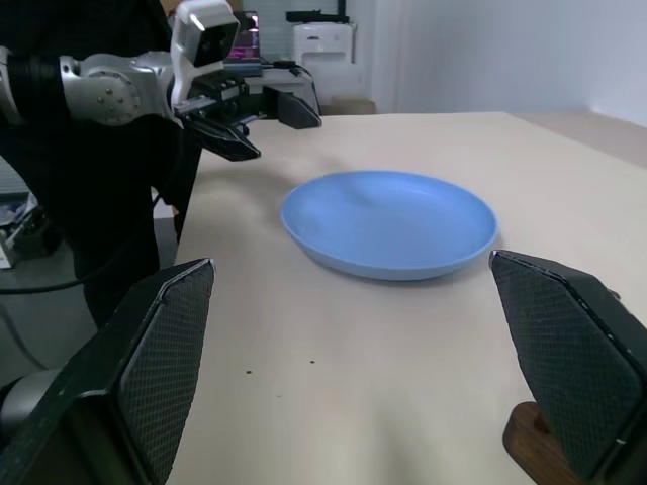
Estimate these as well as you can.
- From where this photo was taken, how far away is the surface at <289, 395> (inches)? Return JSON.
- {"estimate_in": 8.3}
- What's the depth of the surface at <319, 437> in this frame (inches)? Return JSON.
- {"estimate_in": 7.5}
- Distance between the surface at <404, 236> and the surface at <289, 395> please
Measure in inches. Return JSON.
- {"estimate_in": 7.4}
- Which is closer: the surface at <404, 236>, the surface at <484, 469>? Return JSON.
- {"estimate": "surface at <484, 469>"}
